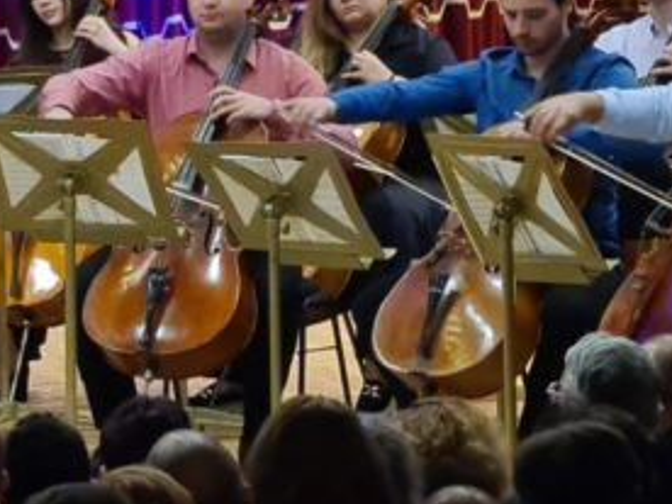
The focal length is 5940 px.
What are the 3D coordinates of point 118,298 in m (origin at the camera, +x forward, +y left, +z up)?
(14.60, 0.54, -0.11)

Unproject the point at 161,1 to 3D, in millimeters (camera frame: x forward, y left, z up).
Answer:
(22629, 663, 956)

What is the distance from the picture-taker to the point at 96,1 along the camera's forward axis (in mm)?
17196

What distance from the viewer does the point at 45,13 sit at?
58.9 ft

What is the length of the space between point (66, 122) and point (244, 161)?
16.4 inches

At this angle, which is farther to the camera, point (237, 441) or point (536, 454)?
point (237, 441)

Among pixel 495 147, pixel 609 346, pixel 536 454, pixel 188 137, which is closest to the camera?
pixel 536 454

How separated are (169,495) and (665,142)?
19.4 ft

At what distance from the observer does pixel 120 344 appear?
47.4 feet

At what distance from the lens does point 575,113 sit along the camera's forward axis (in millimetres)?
13202

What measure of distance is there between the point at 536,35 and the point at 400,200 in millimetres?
1715

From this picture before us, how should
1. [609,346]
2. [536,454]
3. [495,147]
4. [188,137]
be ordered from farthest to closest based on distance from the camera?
[188,137] > [495,147] > [609,346] > [536,454]

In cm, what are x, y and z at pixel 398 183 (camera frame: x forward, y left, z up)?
(1616, -17, 19)

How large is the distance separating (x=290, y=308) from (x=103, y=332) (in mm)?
832

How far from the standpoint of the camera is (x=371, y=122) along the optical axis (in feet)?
50.6

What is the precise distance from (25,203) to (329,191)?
77 cm

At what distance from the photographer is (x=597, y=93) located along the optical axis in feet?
43.9

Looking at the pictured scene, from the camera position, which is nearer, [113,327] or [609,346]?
[609,346]

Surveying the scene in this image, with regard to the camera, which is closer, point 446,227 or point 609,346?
point 609,346

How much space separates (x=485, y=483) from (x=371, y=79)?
6018mm

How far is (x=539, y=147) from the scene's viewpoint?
497 inches

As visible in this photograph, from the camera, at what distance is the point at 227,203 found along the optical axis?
1380 cm

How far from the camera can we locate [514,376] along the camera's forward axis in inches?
524
